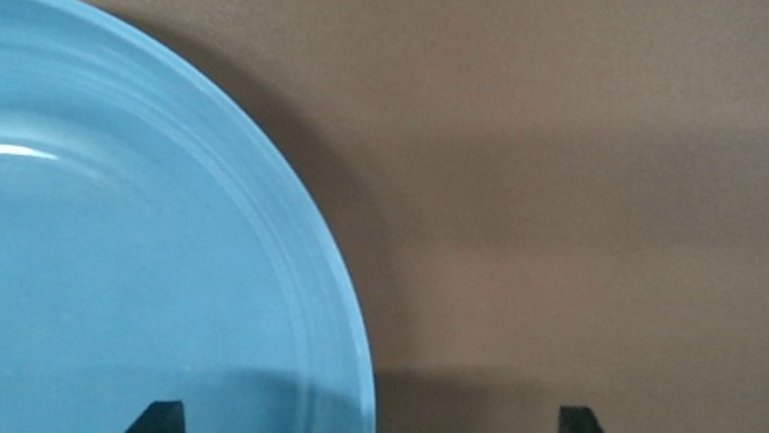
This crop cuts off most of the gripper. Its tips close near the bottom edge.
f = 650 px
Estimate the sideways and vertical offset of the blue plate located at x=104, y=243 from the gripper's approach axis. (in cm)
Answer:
7 cm to the left, 5 cm up.
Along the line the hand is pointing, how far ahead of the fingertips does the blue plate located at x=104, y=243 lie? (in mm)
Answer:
6 mm.
